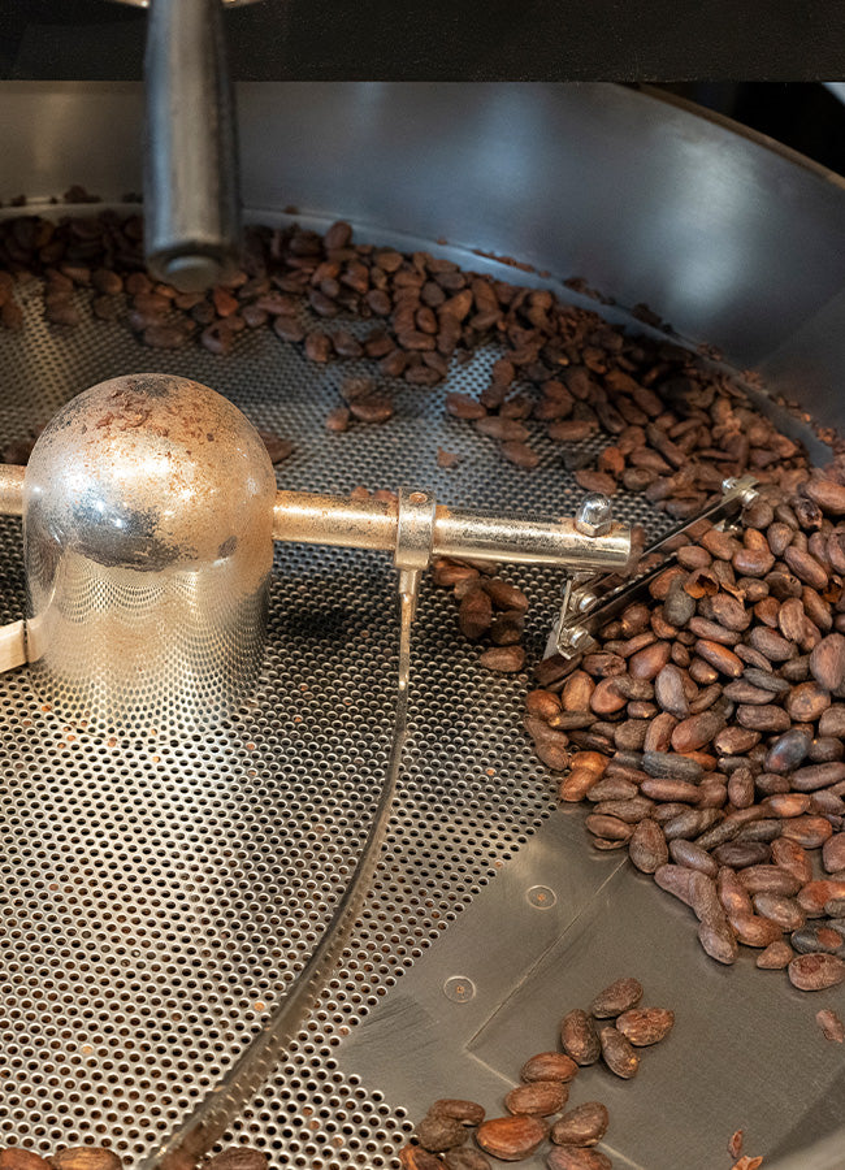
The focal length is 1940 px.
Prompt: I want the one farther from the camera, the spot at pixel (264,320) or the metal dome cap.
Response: spot at pixel (264,320)

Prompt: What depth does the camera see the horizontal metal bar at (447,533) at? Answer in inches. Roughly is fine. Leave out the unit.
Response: 25

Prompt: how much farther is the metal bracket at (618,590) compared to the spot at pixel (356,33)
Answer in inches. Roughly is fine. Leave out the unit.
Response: 4

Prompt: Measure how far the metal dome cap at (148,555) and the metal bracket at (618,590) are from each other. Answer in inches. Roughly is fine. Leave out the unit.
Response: 7

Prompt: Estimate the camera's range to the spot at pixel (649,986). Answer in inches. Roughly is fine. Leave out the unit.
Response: 24

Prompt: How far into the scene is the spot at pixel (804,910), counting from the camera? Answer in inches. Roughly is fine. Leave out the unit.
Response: 24

